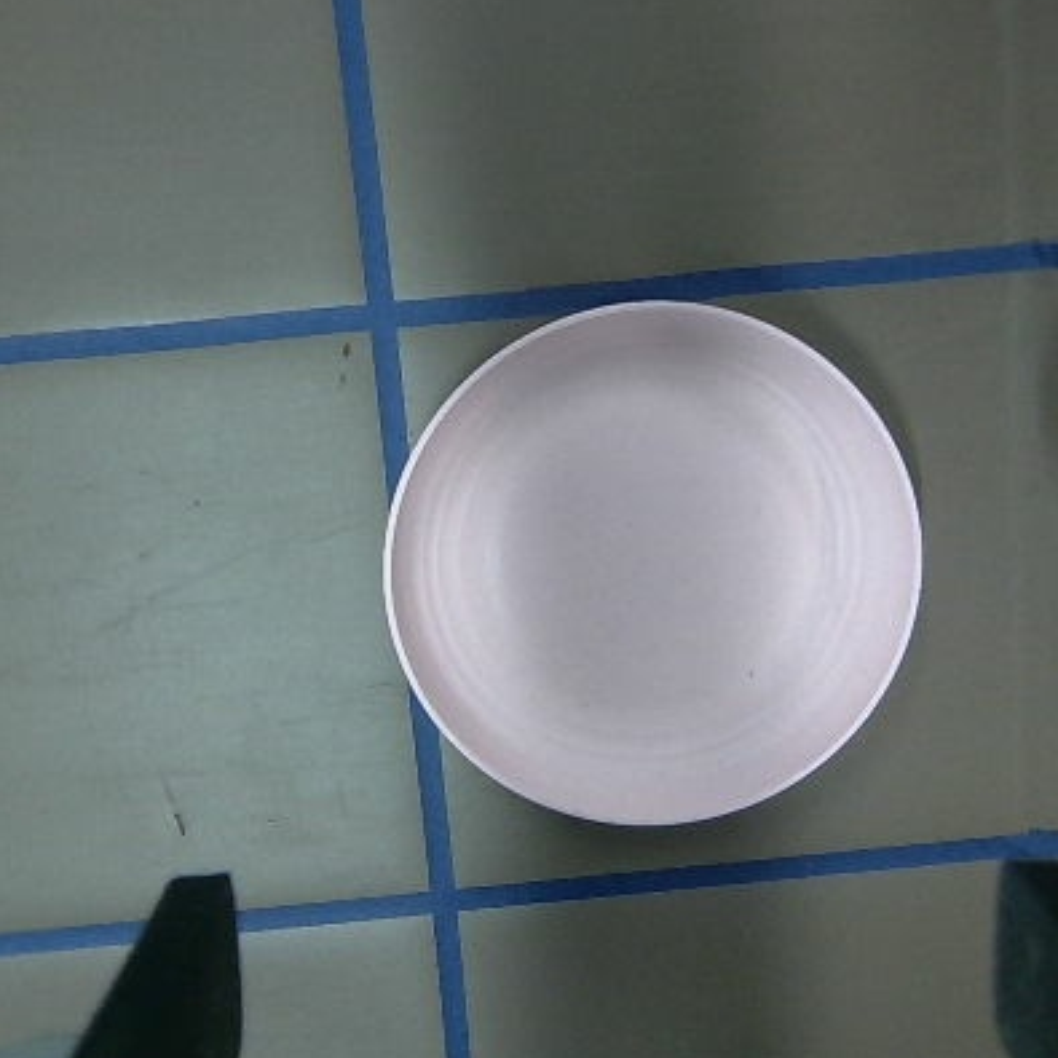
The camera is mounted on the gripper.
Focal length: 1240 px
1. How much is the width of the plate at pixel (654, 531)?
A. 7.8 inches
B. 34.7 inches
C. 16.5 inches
A
